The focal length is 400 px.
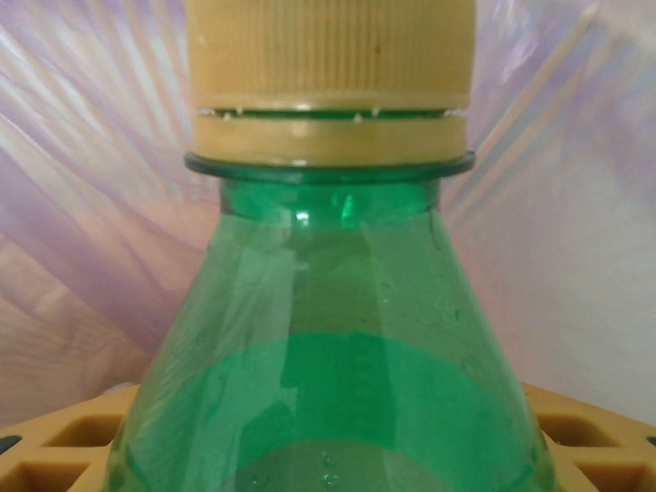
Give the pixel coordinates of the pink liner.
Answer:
(83, 205)

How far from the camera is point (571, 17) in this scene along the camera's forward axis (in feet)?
0.875

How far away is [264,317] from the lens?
62 millimetres

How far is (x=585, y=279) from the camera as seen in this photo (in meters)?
0.301

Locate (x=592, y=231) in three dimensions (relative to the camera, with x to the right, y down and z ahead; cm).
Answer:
(19.5, -1.0, 29.6)

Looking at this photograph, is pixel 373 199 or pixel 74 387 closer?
pixel 373 199

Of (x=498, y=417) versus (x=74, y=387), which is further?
(x=74, y=387)

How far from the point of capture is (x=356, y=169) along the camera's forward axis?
66mm

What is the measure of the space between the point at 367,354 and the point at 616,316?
0.303 meters

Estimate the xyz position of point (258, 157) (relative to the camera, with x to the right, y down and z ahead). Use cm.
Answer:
(-1.1, -1.4, 6.6)

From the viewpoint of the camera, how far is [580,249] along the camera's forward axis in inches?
11.94

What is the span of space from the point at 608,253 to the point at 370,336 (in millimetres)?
298

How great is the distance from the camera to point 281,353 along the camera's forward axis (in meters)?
0.060

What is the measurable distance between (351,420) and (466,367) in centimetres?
2.1

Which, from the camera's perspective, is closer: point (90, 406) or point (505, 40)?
point (90, 406)

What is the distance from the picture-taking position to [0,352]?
6.95 inches

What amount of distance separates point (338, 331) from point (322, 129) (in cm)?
3.2

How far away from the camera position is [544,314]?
1.053 ft
